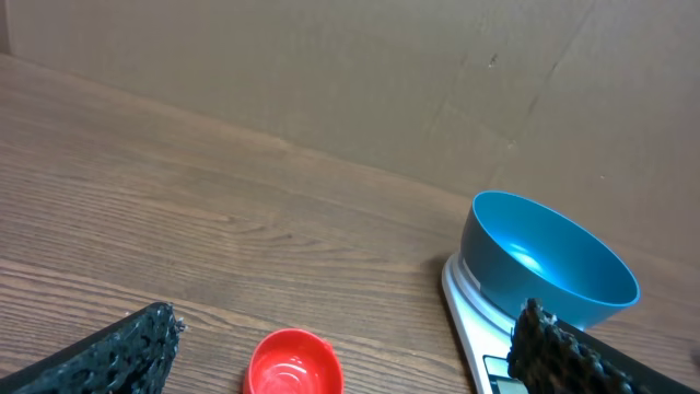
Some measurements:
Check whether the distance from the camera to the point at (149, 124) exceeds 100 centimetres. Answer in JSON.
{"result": false}

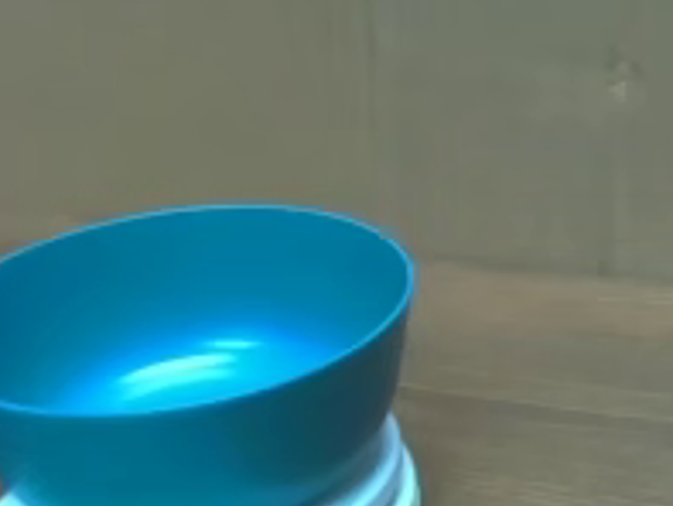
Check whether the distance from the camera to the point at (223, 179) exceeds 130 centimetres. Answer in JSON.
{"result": false}

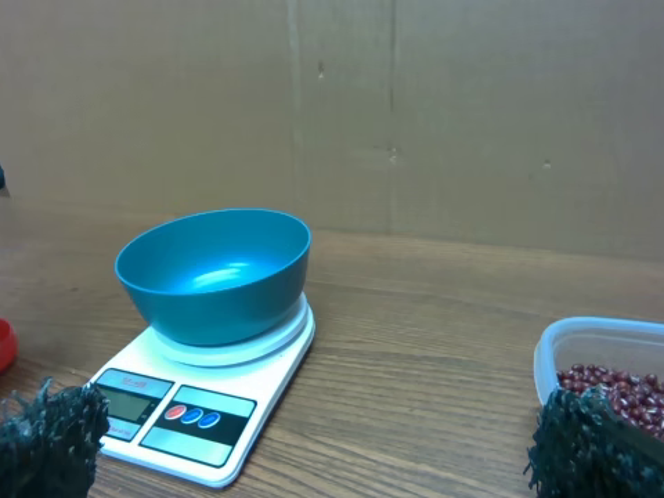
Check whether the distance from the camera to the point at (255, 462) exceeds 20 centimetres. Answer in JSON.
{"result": true}

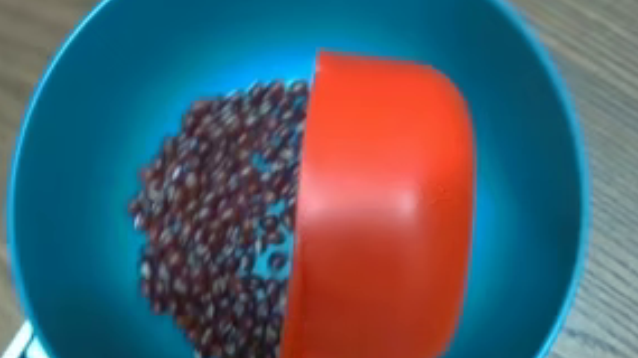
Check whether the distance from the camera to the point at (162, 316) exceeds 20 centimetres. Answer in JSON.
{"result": true}

